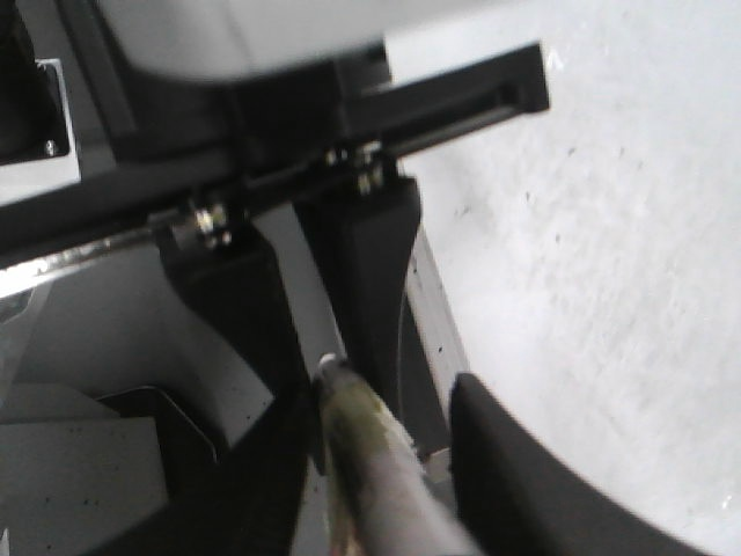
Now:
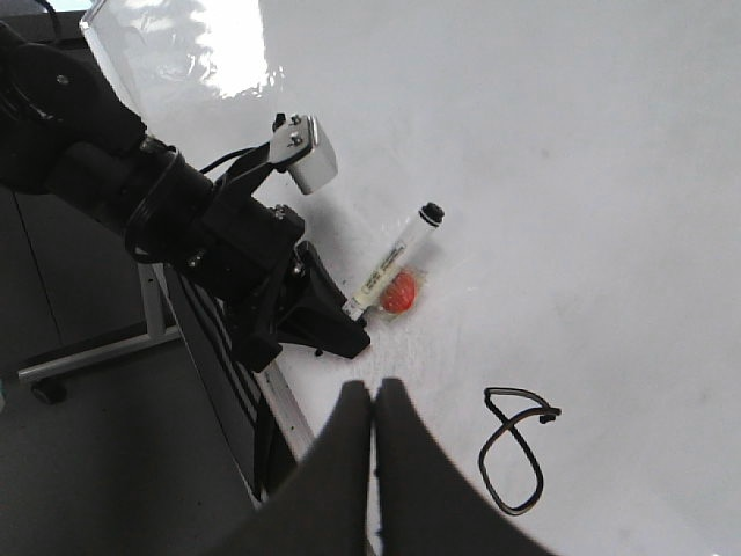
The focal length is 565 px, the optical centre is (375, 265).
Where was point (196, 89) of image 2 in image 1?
out of view
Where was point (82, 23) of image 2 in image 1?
out of view
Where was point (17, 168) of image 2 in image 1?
moved
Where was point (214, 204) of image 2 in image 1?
moved
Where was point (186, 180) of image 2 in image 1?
moved
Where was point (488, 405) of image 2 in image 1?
out of view
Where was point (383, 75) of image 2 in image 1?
out of view
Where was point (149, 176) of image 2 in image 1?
moved
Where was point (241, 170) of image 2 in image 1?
moved
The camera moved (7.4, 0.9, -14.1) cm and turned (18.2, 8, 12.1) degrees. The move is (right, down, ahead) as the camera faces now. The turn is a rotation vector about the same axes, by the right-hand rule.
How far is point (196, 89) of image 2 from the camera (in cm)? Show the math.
Match in image 1: out of view, so can't triangulate
Depth by eye ≈ 58.6 cm
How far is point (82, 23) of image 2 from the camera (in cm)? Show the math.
Match in image 1: out of view, so can't triangulate
Depth by eye ≈ 71.8 cm
